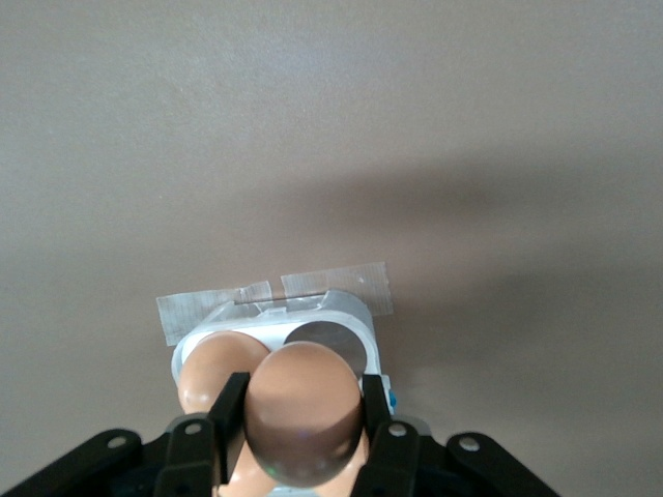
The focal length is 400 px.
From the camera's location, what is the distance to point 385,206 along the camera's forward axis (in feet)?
0.676

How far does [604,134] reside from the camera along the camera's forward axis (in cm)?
19.0

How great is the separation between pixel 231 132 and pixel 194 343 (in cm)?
10.6

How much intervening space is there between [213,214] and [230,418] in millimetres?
117

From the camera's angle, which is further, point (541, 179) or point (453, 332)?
point (453, 332)

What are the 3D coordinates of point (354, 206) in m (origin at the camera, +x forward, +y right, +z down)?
(0.207, 0.011, -0.022)

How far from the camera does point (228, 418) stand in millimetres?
126

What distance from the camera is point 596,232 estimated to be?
0.664 feet

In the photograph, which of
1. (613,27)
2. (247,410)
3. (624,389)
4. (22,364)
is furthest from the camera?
(22,364)

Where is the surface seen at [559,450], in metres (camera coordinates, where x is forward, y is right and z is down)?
(0.238, 0.135, 0.121)

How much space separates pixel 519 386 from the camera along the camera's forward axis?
0.229 meters

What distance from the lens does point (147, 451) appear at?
0.112 metres

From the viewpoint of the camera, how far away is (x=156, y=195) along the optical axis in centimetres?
21.3

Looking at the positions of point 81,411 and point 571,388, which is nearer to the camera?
point 571,388

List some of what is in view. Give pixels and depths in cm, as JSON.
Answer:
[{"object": "egg", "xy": [301, 409], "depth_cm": 13.4}]

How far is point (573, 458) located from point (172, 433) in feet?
0.783

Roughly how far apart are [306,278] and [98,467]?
5.27 inches

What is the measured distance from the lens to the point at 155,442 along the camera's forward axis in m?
0.117
